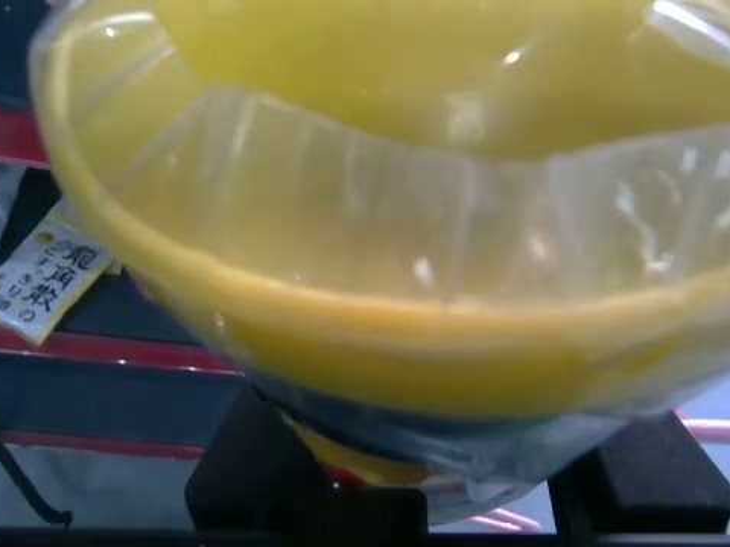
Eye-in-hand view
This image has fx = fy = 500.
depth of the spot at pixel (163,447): 102.6 cm
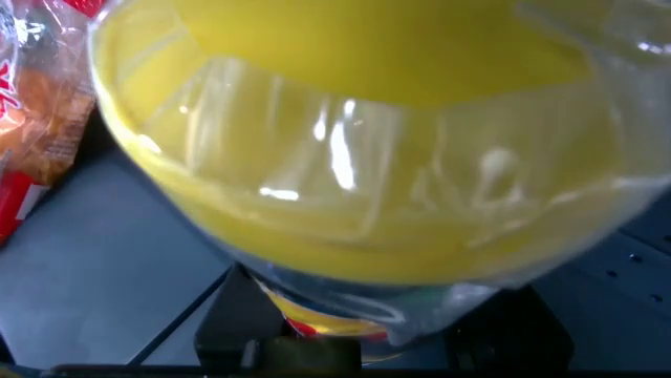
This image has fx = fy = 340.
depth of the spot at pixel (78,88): 26.8 cm
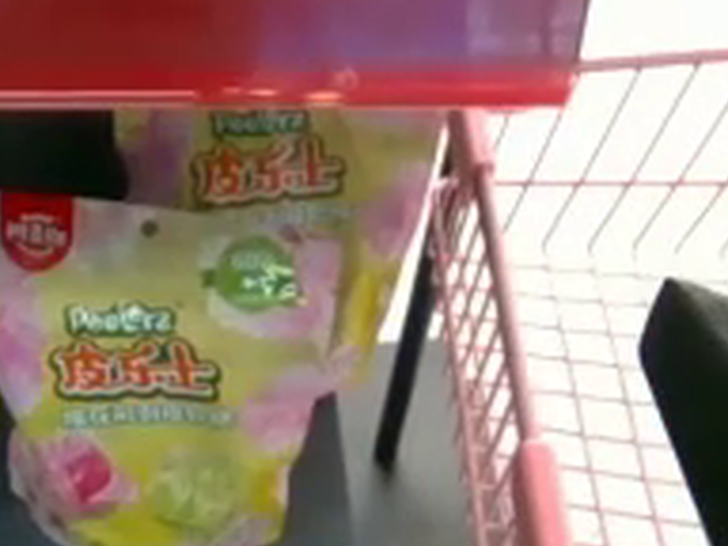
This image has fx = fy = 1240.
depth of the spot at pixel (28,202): 55.3 cm
